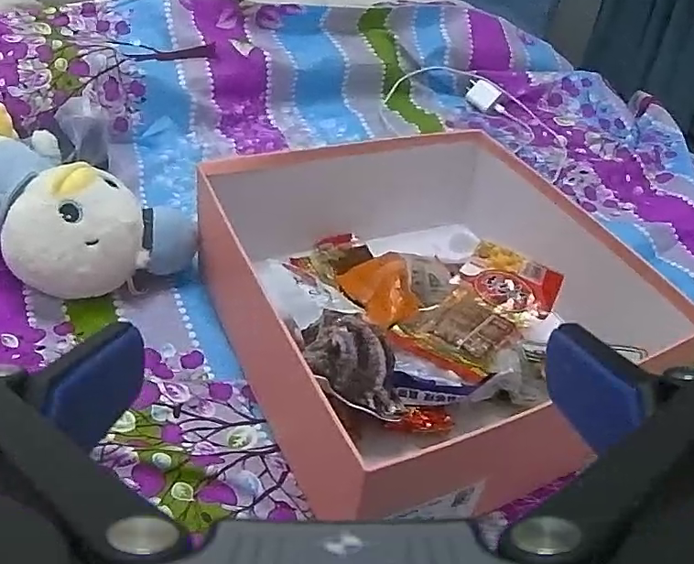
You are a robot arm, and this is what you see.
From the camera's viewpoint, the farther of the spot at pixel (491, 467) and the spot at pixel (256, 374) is the spot at pixel (256, 374).
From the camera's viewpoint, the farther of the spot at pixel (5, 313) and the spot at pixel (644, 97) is the spot at pixel (644, 97).
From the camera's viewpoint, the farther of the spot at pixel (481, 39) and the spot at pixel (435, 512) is the spot at pixel (481, 39).
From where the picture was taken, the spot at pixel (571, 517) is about 6.7 cm away.
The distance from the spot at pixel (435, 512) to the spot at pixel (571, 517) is 37.6 cm.
